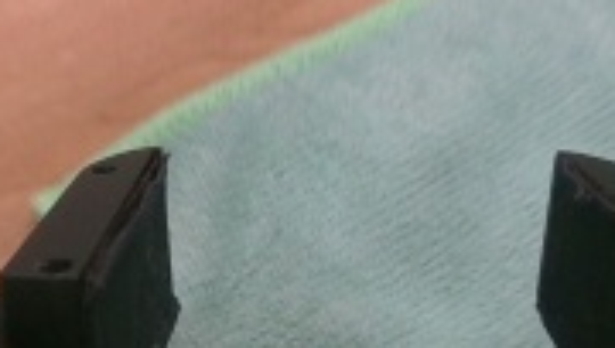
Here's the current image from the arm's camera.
The camera is separated from pixel column 148, row 322 by 9.3 centimetres.
The distance separating pixel column 456, row 29 and pixel column 186, row 274 is roughly 8.4 centimetres.
Seen from the camera, pixel column 343, row 117 lies at a depth of 15.7 centimetres.
The direct distance between pixel column 148, row 322 and pixel column 514, row 46 works out to 11.3 centimetres.
The distance from the camera to pixel column 326, row 1 is 17.4 centimetres.
The distance from the camera to pixel column 456, row 29 is 17.2 centimetres.
